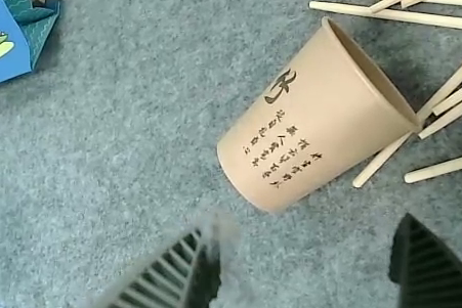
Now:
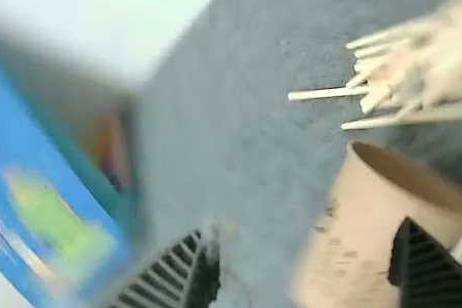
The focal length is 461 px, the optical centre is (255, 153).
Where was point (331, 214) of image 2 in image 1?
[285, 86]
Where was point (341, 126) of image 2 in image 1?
[309, 3]
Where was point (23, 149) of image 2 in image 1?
out of view
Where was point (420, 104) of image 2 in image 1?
[399, 1]
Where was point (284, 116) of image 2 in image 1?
out of view
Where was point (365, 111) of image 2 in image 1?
out of view
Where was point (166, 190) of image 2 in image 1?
[92, 22]
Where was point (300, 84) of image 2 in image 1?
out of view
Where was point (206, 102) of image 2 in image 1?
out of view
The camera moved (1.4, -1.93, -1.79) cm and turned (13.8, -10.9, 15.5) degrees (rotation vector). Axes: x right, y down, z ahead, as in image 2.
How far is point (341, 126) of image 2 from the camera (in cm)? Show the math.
In image 1: (309, 3)
Lens distortion: small
With the camera's turn undone = (309, 3) rotated by (-13.8, 10.9, -15.5) degrees = (368, 95)
Disparity in y = 95 - 126 = -31 px
Pixels from centre = 95 - 153 = -58 px
Depth = (focal length * move down - pixels from centre * move ahead) / disparity = (461 * (-1.93) - (-58) * (-1.79)) / (-31) = (-889.73 - 103.82) / (-31) = -993.55 / (-31) = 32.0 cm
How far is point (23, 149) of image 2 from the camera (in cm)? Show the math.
In image 1: out of view, so can't triangulate
Depth by eye ≈ 46.4 cm
